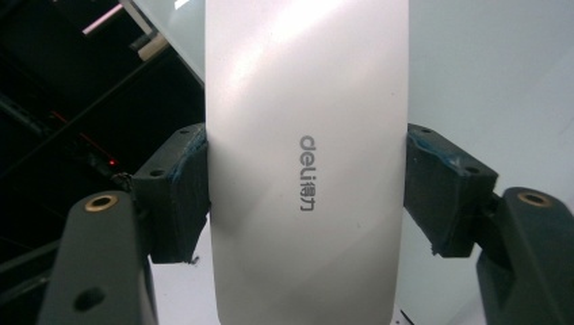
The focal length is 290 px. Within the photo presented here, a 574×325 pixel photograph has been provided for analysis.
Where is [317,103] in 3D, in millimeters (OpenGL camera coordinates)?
(11, 20, -100)

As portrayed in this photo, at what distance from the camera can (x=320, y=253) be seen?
103 millimetres

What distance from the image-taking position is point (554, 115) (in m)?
0.19

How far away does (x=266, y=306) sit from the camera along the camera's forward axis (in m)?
0.11

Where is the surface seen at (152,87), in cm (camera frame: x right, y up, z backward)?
(-69.0, 38.7, -151.0)

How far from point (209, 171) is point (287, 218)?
0.03 m

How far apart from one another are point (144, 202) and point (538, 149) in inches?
9.20

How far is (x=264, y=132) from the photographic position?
0.330 feet

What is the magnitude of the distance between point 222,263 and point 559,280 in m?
0.09

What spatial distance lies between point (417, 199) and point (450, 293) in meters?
0.14

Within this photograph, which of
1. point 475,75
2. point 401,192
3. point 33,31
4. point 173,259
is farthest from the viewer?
point 33,31

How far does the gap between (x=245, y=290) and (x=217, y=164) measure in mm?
48

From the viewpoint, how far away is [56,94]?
4.601ft

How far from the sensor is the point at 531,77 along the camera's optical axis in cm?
17.9

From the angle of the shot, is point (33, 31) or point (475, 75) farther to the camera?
point (33, 31)

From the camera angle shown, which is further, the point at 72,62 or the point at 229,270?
the point at 72,62

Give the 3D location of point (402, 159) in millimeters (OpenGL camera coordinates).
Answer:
(40, 1, -101)

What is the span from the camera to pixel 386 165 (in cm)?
10.1

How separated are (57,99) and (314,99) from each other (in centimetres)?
174.9

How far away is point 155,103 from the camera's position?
155.3cm

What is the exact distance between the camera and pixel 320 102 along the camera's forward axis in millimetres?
100

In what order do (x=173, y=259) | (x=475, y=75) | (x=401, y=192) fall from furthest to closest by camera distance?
1. (x=475, y=75)
2. (x=401, y=192)
3. (x=173, y=259)

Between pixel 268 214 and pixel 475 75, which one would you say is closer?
pixel 268 214
